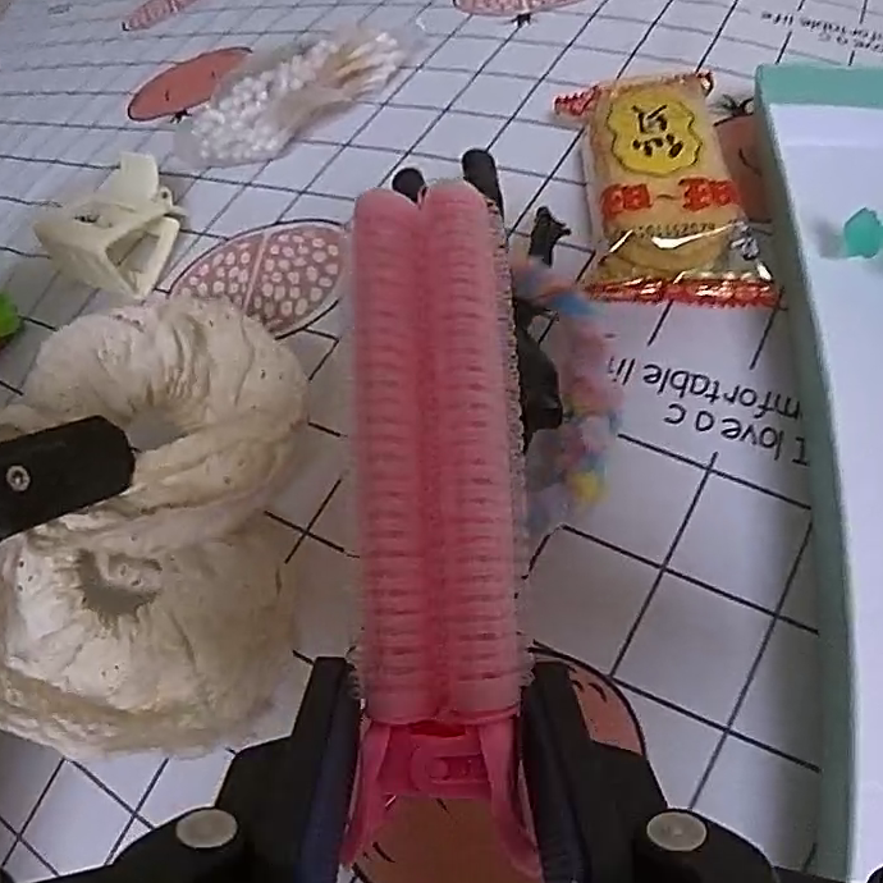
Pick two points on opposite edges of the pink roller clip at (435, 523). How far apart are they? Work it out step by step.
Real span ≈ 2.4 cm
Endpoints: (357, 523), (525, 525)
Apparent span = √((525 − 357)² + (525 − 523)²) = 168 px
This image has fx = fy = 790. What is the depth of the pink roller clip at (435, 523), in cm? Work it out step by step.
Distance = focal length × real span ÷ apparent span = 790 × 2.4 ÷ 168 = 11.3 cm
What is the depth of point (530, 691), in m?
0.108
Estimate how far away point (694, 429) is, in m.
0.195
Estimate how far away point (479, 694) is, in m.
0.106
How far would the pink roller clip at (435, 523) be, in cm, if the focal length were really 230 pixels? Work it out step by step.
Distance = focal length × real span ÷ apparent span = 230 × 2.4 ÷ 168 = 3.3 cm
